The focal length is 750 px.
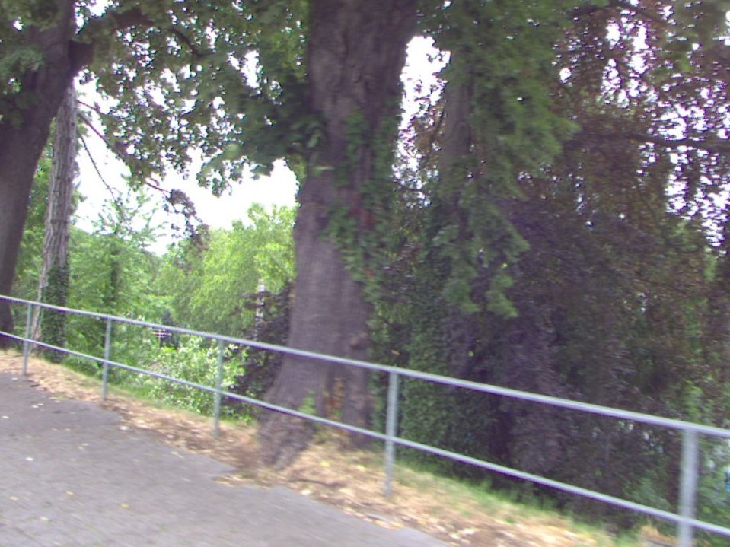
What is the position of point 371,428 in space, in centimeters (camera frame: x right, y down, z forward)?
(6, 123, 612)

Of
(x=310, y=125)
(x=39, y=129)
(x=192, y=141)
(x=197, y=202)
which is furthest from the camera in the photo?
(x=197, y=202)

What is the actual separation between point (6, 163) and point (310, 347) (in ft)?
26.5

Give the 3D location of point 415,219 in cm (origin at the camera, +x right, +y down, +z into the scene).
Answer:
(105, -108, 1565)

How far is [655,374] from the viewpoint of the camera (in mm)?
14857

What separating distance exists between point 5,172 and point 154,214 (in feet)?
78.2

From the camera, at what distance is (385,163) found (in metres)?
6.12

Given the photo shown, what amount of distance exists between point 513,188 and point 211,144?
915cm

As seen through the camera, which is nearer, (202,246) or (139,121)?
(139,121)

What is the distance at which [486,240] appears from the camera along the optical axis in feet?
28.7

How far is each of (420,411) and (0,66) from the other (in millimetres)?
8085

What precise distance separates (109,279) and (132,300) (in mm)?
1476

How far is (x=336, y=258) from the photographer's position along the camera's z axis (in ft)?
19.8

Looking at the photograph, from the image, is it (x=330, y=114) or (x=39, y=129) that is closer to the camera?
(x=330, y=114)

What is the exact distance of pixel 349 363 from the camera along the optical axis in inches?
212

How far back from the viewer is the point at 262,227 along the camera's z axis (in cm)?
7750

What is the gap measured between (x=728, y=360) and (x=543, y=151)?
7.64 m

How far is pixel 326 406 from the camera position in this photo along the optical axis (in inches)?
231

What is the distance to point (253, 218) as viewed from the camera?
258 ft

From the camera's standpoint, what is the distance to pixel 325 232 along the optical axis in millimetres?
6074

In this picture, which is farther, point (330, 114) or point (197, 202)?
point (197, 202)

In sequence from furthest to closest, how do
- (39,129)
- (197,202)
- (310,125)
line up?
(197,202)
(39,129)
(310,125)

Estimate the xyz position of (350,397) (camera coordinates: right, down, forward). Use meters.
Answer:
(-0.11, 0.94, 5.87)
